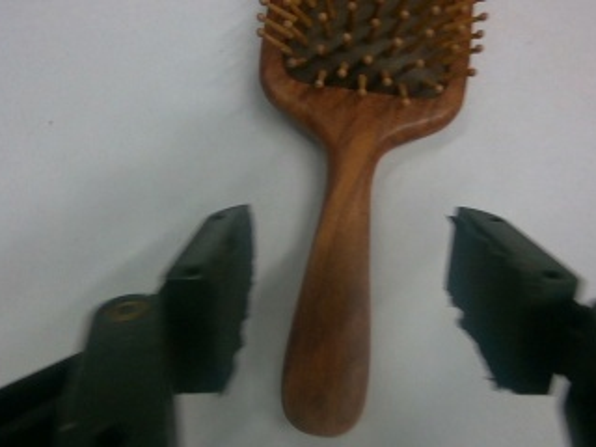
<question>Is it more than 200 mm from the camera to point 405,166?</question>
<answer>nope</answer>
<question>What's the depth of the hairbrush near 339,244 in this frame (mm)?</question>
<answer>Estimated at 146 mm.</answer>
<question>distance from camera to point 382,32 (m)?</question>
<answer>I'd say 0.150 m.</answer>
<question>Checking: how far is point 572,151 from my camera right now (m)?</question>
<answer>The depth is 0.169 m.</answer>
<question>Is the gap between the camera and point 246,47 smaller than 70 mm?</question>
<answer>nope</answer>
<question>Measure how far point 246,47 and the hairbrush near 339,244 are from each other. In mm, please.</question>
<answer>Looks like 97 mm.</answer>
